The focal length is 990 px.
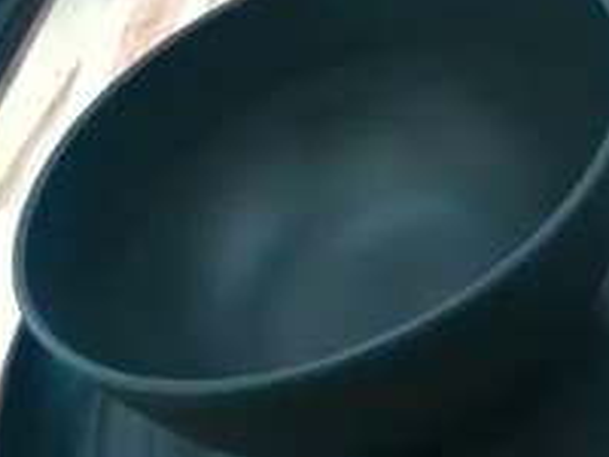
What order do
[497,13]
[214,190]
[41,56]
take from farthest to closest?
[41,56] > [214,190] > [497,13]

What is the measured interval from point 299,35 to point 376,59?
0.022m

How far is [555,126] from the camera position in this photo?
0.814ft

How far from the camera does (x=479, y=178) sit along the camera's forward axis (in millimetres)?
270

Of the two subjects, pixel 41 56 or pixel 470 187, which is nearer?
pixel 470 187

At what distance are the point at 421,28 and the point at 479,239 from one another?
59 millimetres

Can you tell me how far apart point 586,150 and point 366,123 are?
7.0 centimetres

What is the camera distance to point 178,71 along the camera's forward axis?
0.275m

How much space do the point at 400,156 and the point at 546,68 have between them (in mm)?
52

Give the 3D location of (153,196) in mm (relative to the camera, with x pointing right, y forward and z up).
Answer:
(-39, 270, 8)

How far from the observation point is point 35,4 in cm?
52.9

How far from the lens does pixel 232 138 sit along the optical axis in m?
0.283

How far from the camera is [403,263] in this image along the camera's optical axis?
0.270 metres

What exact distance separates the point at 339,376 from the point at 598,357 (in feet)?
0.314

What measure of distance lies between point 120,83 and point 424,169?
85 mm

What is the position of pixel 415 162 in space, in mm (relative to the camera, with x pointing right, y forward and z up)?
(32, 280, 18)

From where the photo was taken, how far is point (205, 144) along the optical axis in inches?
11.04

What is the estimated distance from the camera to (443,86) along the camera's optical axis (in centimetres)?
27.5

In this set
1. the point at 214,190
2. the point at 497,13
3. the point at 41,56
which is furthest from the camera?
the point at 41,56

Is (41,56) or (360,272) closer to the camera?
(360,272)

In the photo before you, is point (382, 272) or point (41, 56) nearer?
point (382, 272)

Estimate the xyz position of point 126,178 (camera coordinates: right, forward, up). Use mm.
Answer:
(-45, 265, 12)

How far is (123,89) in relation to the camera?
268 mm
